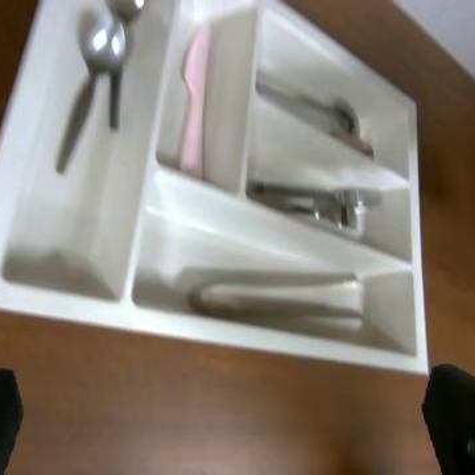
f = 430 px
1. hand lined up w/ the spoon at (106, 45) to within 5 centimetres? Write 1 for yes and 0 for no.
0
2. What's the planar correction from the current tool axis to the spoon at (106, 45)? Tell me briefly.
Shift 9.3 centimetres to the left and 6.1 centimetres up.
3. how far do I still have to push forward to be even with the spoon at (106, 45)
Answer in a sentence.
The forward distance from the fingertips along the gripper's pointing direction to the spoon at (106, 45) is 29.3 centimetres.
